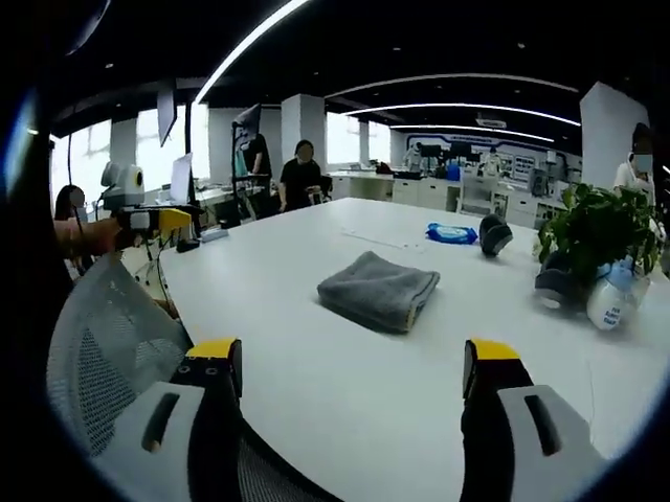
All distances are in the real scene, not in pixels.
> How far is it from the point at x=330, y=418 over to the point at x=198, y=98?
4.89 meters
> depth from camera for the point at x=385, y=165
3.95 meters
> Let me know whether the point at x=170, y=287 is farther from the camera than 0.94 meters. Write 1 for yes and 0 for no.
0
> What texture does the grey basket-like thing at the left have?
An open mesh with small holes
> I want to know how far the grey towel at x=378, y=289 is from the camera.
0.37 meters
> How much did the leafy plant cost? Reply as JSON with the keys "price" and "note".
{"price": null, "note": "The photo can't show what the plant cost."}
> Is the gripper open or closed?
The gripper is open.
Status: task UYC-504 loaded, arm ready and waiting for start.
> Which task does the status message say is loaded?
UYC-504
